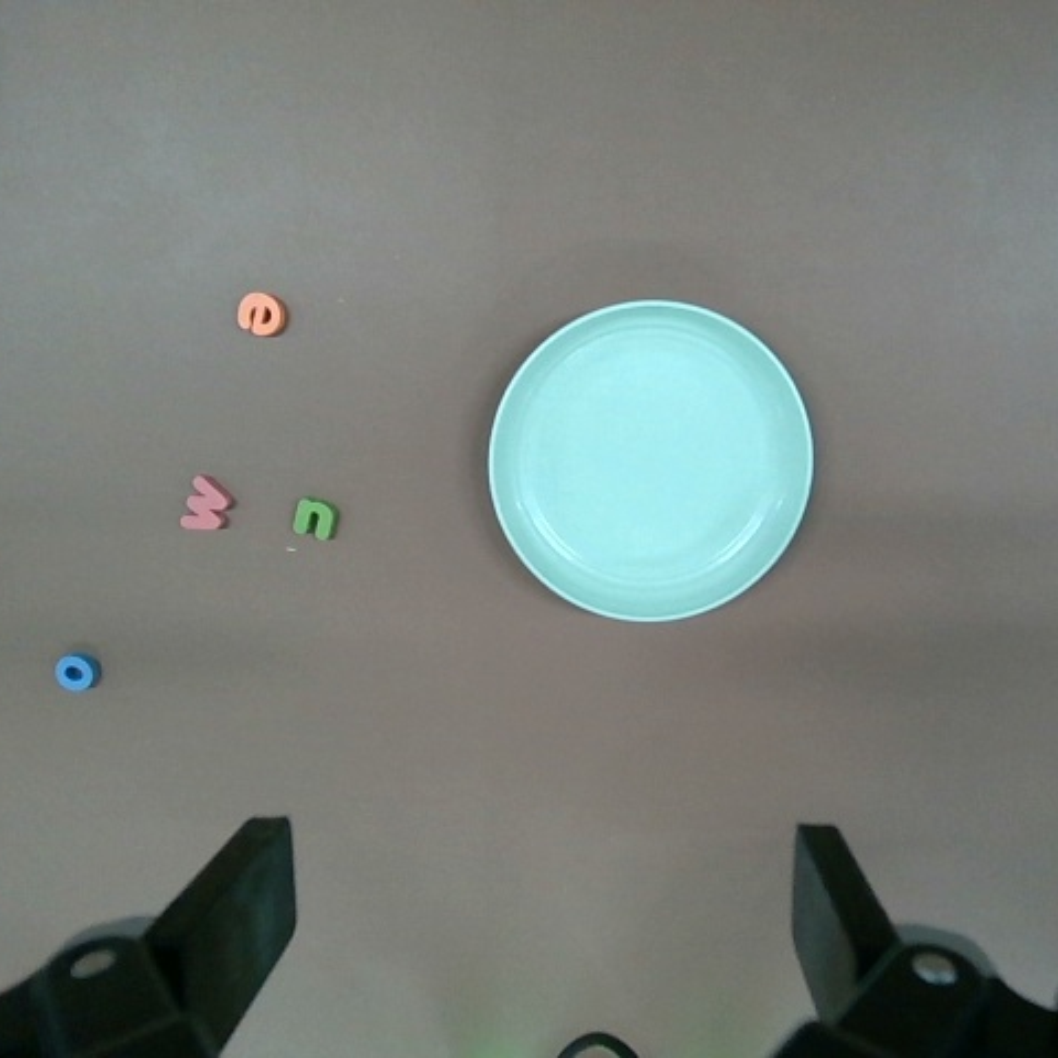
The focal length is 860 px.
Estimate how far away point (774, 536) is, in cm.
54.0
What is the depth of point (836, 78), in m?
0.494
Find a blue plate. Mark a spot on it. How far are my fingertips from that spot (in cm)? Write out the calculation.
Where the fingertips would meet: at (551, 843), depth ≈ 16.4 cm
Blue plate: at (653, 435), depth ≈ 53.8 cm
Forward = object depth - fingertip depth = 53.8 - 16.4 = 37.4 cm
Right of the fingertips ≈ 4.0 cm
Down from the fingertips ≈ -12.1 cm
Total distance = sqrt(forward^2 + right^2 + down^2) = sqrt(37.4^2 + 4.0^2 + (-12.1)^2) = 39.5 cm
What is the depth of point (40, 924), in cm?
62.5
